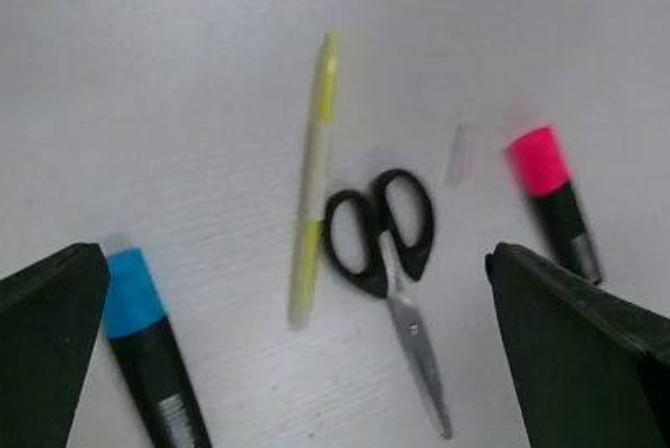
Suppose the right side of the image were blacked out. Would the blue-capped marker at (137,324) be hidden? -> No.
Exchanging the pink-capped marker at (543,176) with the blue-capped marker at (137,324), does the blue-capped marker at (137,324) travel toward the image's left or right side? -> Right.
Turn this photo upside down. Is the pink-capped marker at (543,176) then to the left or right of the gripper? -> Left.
